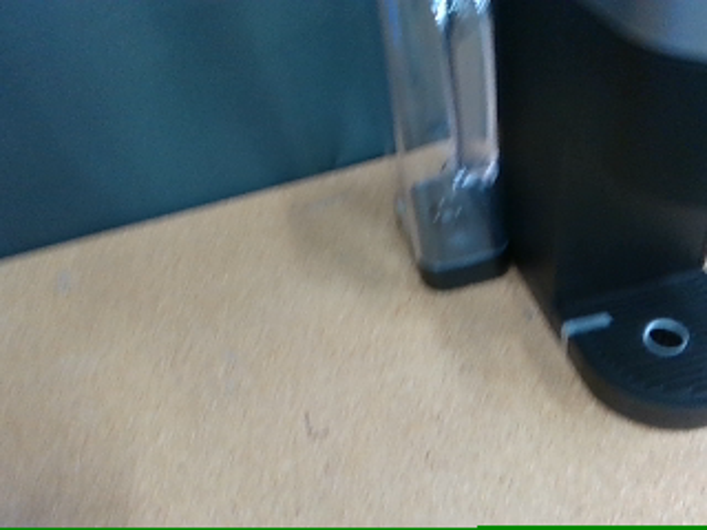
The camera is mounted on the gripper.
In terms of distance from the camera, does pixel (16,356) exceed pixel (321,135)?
No

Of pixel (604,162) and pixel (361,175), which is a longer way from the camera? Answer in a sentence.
That's pixel (361,175).

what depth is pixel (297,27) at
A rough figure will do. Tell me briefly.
Roughly 24 inches from the viewpoint.

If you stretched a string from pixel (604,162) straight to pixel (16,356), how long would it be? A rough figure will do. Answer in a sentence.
I'd say 20 inches.

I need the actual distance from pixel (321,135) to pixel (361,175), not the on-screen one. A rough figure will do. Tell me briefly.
Just about 2 inches.

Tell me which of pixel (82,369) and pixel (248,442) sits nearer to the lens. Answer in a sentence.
Pixel (248,442) is the nearer one.

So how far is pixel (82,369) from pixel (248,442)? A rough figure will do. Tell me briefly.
Estimated: 7 inches.

